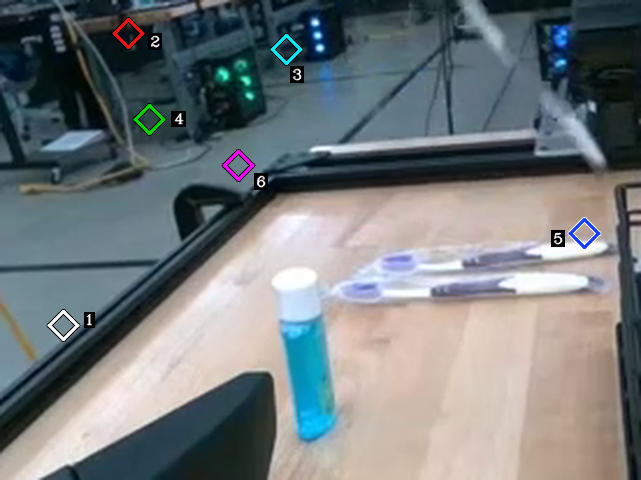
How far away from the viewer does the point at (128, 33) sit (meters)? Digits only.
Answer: 5.00
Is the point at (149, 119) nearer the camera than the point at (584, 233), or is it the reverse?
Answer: point at (584, 233)
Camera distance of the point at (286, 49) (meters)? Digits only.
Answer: 5.44
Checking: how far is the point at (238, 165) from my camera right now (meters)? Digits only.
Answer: 4.16
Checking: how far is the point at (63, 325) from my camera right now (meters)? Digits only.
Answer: 2.70
